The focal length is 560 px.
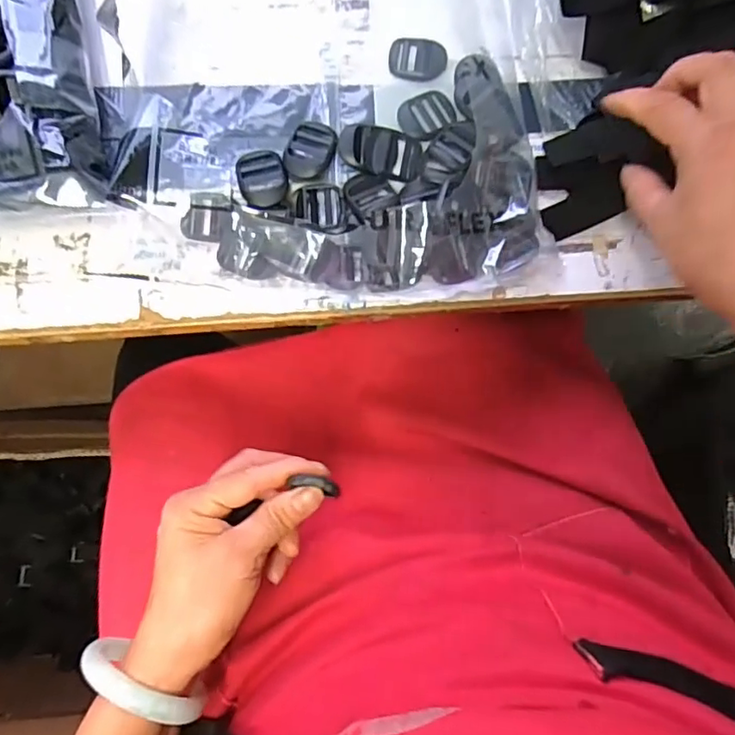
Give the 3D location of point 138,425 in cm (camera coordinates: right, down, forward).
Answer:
(-17.3, 4.4, 42.1)

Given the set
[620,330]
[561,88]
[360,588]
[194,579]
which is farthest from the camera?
[620,330]

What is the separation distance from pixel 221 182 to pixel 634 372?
0.757 meters

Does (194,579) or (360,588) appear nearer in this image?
(194,579)

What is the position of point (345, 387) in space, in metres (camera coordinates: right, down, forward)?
(-0.019, 0.017, 0.476)

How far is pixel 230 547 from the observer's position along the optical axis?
0.293m

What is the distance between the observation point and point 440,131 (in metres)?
0.375

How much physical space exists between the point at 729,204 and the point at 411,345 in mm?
261

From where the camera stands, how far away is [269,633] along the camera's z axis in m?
0.339

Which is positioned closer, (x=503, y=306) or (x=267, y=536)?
(x=267, y=536)

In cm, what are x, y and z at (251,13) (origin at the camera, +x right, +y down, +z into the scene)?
(-8.1, -24.8, 38.9)

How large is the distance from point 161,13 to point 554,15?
0.268 meters

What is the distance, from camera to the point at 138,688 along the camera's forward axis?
27.6cm

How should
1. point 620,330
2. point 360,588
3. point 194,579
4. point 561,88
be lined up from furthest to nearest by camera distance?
point 620,330, point 561,88, point 360,588, point 194,579

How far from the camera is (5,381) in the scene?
911 mm

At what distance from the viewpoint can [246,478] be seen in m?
0.313

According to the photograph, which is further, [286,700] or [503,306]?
[503,306]

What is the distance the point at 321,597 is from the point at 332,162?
28.3cm

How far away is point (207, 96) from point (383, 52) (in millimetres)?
125

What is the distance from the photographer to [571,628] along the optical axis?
306mm

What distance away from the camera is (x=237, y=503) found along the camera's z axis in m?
0.313

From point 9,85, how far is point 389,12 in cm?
24.8

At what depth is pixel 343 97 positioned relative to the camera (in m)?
0.380
